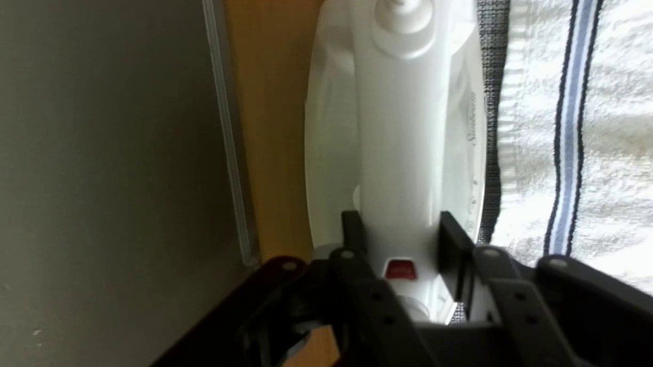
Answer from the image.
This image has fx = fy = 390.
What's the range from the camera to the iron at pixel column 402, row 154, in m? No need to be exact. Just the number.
0.14

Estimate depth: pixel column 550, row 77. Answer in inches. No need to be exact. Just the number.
10

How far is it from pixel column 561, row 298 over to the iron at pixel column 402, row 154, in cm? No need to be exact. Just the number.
7

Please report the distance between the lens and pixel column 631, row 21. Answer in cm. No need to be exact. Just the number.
24

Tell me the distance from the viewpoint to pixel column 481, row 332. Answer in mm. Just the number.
93

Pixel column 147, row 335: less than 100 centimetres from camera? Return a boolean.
true

